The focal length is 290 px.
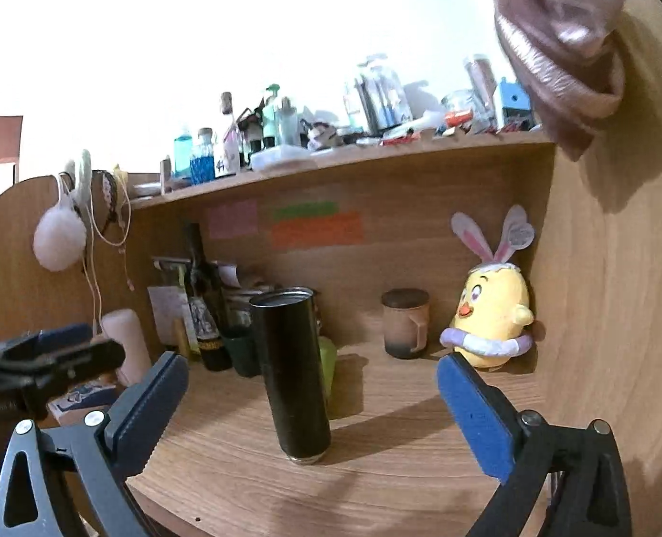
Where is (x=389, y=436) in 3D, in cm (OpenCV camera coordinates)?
(7.9, 21.6, 33.3)

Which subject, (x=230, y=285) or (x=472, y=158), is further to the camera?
(x=230, y=285)

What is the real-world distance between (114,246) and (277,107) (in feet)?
1.418

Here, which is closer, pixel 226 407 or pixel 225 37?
pixel 226 407

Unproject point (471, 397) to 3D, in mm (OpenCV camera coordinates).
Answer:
(47, 42, 83)

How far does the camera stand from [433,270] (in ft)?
1.846

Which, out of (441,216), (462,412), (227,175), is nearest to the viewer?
(462,412)

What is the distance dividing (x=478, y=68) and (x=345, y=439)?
0.627 meters

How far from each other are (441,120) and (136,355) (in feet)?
2.103

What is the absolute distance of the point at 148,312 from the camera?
0.581 meters

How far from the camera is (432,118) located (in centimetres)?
34.7

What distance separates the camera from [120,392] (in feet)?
1.387

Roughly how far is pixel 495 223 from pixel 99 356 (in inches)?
23.68

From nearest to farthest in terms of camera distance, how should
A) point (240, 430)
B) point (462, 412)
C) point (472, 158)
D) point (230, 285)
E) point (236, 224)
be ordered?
point (462, 412)
point (240, 430)
point (472, 158)
point (230, 285)
point (236, 224)

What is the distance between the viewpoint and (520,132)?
0.908ft

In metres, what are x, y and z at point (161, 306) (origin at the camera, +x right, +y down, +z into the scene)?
(-0.384, 0.087, 0.587)

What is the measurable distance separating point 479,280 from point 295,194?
0.404 m

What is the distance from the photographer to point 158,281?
61.1 centimetres

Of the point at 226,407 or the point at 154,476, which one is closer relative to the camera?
the point at 154,476

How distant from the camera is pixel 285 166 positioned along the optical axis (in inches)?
14.90

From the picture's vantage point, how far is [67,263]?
0.363 metres

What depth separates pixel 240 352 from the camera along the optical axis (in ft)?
1.622

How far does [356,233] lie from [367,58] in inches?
14.27
